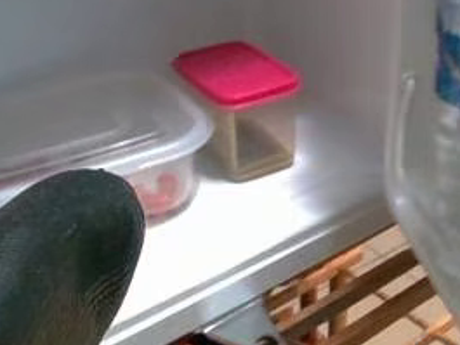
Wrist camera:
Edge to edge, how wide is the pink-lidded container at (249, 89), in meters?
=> around 0.063 meters
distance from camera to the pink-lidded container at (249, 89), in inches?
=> around 18.7 inches
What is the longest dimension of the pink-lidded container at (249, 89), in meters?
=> around 0.102 meters
